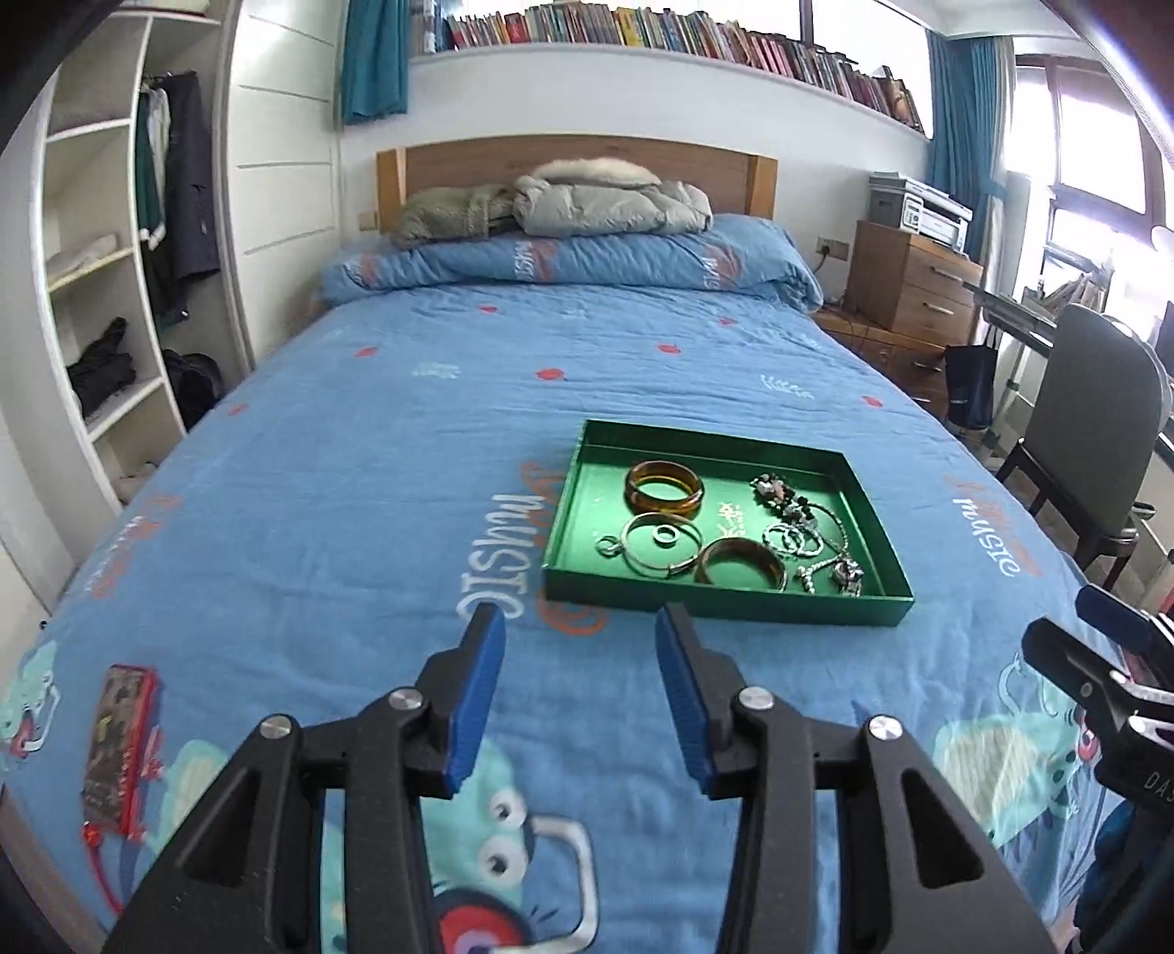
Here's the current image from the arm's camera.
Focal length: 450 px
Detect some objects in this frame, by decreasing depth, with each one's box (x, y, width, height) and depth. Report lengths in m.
1. wooden drawer cabinet: [845, 222, 137, 123]; 1.259 m
2. brown bangle: [624, 460, 80, 57]; 0.444 m
3. green tray: [543, 420, 371, 206]; 0.415 m
4. silver bangle: [595, 512, 109, 65]; 0.387 m
5. silver ring: [652, 523, 28, 25]; 0.386 m
6. silver ring: [595, 535, 28, 23]; 0.368 m
7. brown bangle: [695, 536, 92, 55]; 0.364 m

